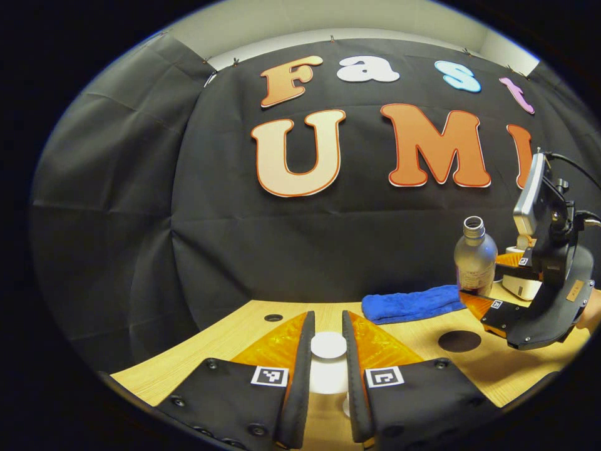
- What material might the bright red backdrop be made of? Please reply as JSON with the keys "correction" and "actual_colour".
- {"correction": "The backdrop is not bright red.", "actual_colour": "black"}
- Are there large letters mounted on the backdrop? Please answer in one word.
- Yes
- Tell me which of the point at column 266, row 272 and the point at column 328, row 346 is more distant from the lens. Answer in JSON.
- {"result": "point at column 266, row 272"}
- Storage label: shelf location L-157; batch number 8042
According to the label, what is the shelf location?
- Shelf location L-157
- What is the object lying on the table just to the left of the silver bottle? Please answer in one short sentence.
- It is a folded blue cloth.
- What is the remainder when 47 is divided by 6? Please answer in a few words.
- The remainder is 5.
